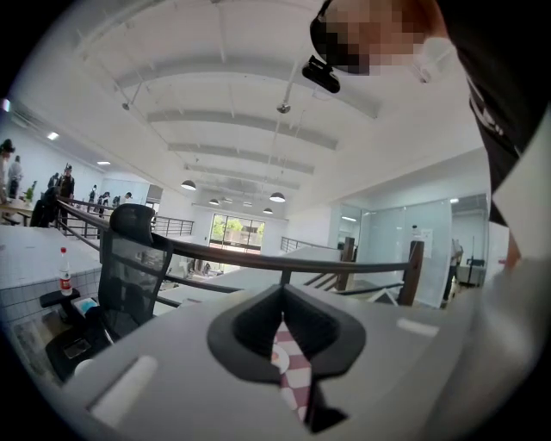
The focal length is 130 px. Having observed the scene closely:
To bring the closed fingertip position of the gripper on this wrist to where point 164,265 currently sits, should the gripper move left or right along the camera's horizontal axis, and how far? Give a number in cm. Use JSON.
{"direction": "left", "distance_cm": 52.5}

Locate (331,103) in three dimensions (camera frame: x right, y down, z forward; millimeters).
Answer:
(1006, -2275, 1916)

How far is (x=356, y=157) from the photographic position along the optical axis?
8.252 ft

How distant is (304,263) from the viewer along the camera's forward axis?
0.757 m

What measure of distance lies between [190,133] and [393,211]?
6577mm

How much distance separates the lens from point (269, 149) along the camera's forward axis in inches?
150.57

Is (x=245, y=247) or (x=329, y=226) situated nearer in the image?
(x=329, y=226)

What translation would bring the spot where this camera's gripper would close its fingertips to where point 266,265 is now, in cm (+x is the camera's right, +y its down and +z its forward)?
(-8.0, 20.3, 60.4)

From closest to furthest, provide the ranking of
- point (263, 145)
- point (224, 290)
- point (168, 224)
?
1. point (224, 290)
2. point (263, 145)
3. point (168, 224)

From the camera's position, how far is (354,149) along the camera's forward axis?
2.584 metres

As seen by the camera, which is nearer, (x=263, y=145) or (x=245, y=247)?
(x=263, y=145)

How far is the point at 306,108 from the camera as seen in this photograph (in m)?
2.169

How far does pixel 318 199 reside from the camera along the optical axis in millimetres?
4030

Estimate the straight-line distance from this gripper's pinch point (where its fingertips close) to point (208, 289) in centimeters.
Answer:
78.1

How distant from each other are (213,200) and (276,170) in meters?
3.226

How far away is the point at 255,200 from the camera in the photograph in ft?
20.179

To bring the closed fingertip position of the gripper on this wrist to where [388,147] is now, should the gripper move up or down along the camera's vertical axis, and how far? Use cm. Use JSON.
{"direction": "up", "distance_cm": 132.6}

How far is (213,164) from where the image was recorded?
15.790 ft

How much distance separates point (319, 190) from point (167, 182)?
5.713 m

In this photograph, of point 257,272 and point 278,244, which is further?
point 278,244

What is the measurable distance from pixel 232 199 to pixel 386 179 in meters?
5.872

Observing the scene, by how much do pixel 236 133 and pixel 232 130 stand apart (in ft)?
0.490

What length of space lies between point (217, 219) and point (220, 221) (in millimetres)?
210

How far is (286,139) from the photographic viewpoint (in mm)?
3236

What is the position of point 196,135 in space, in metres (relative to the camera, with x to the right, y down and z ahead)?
(-2.578, -2.668, 3.241)

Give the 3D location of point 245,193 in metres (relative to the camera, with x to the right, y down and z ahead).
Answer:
(-1.594, -1.312, 6.037)

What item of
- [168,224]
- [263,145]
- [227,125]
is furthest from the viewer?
[168,224]
